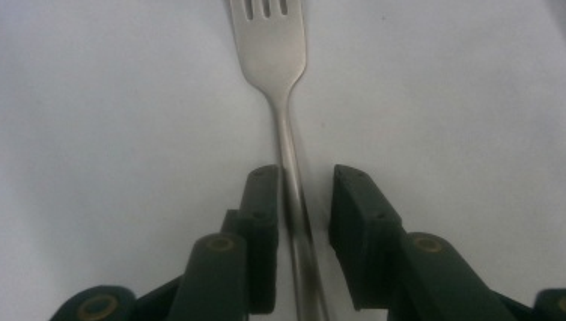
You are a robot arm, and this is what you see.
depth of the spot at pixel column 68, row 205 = 0.113 meters
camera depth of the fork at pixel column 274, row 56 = 0.113 meters
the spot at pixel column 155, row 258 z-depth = 0.111 meters
